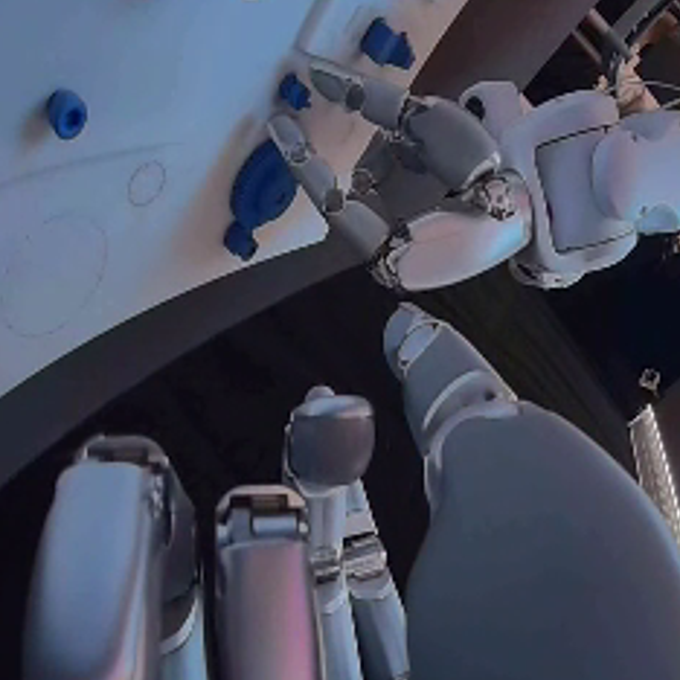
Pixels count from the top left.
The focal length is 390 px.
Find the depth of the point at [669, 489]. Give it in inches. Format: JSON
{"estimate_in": 72.0}

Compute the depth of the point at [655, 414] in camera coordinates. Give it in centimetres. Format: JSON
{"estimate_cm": 235.9}

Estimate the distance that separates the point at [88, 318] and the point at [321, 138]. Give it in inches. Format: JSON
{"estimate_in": 8.0}

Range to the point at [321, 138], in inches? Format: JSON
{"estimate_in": 12.7}

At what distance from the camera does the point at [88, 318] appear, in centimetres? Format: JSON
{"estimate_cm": 23.1}

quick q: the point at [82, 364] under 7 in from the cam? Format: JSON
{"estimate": false}

